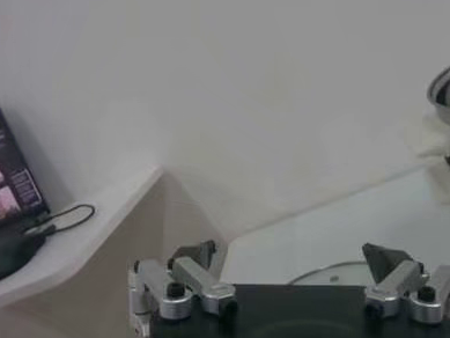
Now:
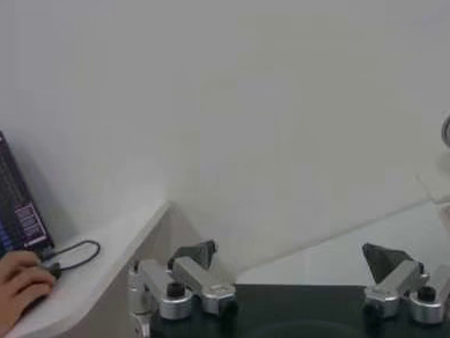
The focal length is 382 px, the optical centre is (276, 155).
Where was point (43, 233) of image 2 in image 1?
[38, 198]
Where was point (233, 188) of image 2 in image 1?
[226, 155]
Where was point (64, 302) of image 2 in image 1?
[60, 258]
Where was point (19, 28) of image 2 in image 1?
out of view
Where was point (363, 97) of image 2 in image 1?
[355, 65]
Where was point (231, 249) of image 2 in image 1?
[225, 215]
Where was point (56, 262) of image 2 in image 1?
[51, 224]
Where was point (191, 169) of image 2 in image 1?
[184, 136]
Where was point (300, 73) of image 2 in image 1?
[292, 40]
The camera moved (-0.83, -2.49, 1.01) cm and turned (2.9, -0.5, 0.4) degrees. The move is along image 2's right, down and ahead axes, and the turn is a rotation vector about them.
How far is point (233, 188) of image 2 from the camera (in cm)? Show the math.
Match in image 1: (226, 155)
Lens distortion: small
With the camera's turn undone = (226, 155) rotated by (-2.9, 0.5, -0.4) degrees = (229, 175)
Disparity in y = 175 - 188 = -13 px
Pixels from centre = 175 - 155 = 20 px
Depth = (focal length · move down - pixels from centre · move ahead) / disparity = (382 · (-2.49) - 20 · 1.01) / (-13) = (-951.18 - 20.2) / (-13) = -971.38 / (-13) = 74.7 cm
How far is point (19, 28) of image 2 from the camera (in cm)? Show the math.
Match in image 1: out of view, so can't triangulate
Depth by eye ≈ 69.5 cm
